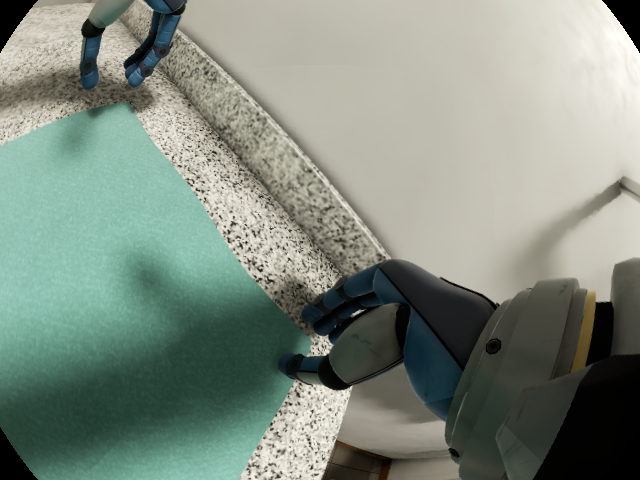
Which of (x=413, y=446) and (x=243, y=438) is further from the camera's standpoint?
(x=413, y=446)

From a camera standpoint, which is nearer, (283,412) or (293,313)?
(283,412)

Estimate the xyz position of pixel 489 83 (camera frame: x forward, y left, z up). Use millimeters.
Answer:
(121, -150, 138)

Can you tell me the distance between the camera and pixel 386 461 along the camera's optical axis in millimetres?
1043

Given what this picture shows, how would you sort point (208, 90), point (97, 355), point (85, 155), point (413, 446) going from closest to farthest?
point (97, 355), point (85, 155), point (208, 90), point (413, 446)

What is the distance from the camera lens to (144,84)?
0.527ft

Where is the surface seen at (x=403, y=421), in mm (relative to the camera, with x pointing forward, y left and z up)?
(505, -263, -572)

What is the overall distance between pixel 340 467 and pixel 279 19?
178.9cm

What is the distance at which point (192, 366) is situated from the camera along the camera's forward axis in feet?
0.341

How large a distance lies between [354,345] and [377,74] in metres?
0.205

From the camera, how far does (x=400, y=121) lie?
171 millimetres

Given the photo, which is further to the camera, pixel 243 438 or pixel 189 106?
pixel 189 106

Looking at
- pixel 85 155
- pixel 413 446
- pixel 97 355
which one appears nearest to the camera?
pixel 97 355

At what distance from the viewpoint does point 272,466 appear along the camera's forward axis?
0.093 metres

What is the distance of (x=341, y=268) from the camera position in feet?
0.846

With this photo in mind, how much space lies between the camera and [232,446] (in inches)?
3.47

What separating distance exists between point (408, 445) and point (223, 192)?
4.208ft

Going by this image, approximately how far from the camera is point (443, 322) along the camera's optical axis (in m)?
0.057

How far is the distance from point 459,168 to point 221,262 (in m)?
0.221

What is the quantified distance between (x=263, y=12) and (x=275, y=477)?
0.406m

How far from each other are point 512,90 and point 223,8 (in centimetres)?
32.0

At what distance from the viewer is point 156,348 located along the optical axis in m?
0.093

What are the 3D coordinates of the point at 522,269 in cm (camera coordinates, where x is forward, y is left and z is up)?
(19.0, -24.5, -3.6)
